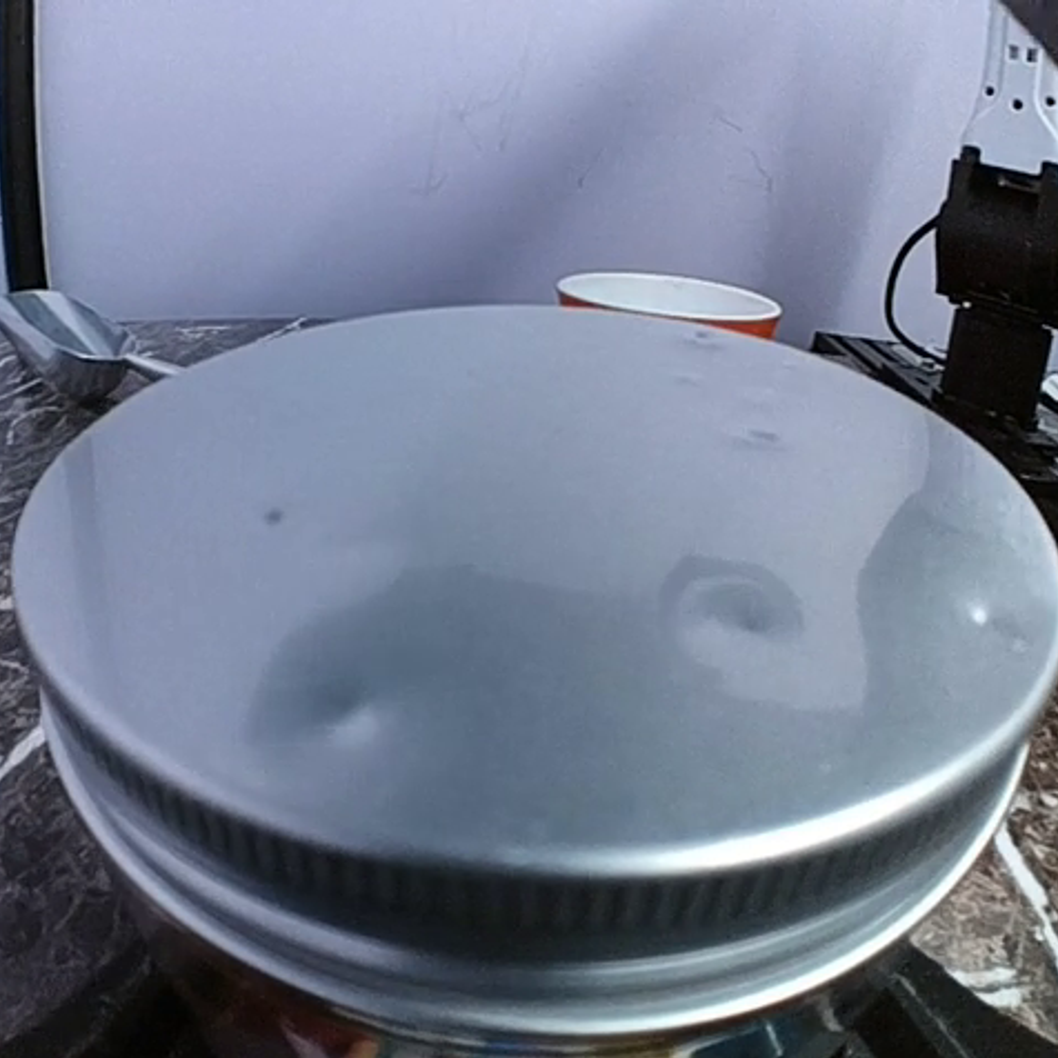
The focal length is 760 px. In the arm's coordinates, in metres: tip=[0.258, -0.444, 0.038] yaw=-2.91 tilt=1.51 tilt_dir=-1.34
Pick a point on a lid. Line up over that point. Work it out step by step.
Lid: pixel (501, 634)
Spot straight below the gripper: (513, 941)
Offset right in the picture ≈ -0.004 m
Offset up in the picture ≈ -0.021 m (measured in the arm's xy plane; from this camera angle, the point appears above the landing spot)
Picture right, in the arm's axes = (cos(yaw), sin(yaw)) = (cos(-2.91), sin(-2.91)) = (-0.973, -0.230)
Picture up, in the arm's axes = (-sin(yaw), cos(yaw)) = (0.230, -0.973)
Move = offset right × picture right + offset up × picture up = -0.004 × (-0.973, -0.230) + (-0.021) × (0.230, -0.973) = (-0.001, 0.021) m
New position = tip + move = (0.258, -0.444) + (-0.001, 0.021) = (0.257, -0.423) m
Distance to move = √((-0.001)² + 0.021²) = 0.021 m
Already lined up (within 0.02 m)? 0.021 ≥ 0.02, so no
